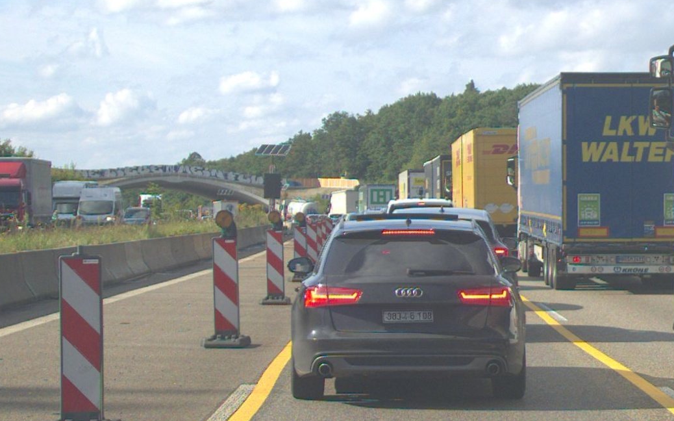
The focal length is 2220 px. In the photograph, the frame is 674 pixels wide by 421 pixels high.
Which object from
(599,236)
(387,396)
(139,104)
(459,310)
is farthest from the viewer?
(599,236)

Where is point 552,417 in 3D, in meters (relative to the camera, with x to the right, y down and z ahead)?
(1.58, 1.51, 16.31)

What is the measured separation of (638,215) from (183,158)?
2596 centimetres

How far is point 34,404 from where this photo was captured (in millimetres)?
17405

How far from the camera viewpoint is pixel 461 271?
57.0 feet

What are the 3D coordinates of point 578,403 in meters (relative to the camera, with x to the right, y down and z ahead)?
(1.90, 1.51, 17.44)

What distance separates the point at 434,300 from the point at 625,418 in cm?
168

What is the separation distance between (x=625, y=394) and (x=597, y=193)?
864 inches

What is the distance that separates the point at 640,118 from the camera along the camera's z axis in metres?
40.0

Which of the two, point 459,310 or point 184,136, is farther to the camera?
point 459,310

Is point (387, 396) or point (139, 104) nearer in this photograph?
point (139, 104)

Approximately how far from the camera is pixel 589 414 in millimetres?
16463

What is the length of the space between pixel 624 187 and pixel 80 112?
26.2m

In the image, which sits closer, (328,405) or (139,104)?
(139,104)

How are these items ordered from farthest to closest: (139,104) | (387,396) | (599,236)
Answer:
(599,236), (387,396), (139,104)

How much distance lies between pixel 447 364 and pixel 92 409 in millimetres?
3130

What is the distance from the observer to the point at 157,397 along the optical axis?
17898 mm

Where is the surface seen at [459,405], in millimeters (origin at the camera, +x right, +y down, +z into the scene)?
(952, 1509, 17259)

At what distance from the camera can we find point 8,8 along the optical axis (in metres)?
14.8

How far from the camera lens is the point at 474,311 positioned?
16743mm

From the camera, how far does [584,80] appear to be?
3994 cm

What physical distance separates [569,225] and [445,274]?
25800mm

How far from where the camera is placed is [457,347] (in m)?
16.6
